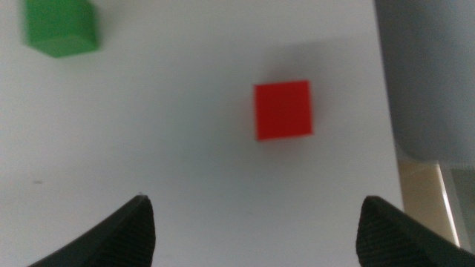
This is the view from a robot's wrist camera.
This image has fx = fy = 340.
1. If someone pokes the left side of the red cube at (283,103) from the camera's perspective, does it slide closer or farther with respect to the green cube at (60,19)?
farther
2. Which of the red cube at (283,103) or the green cube at (60,19) leaves more empty space between itself and the bottom of the image?
the green cube
3. If only the gripper can be moved, which way, right or left, should it go in the camera image to line up with the green cube at (60,19)?
left
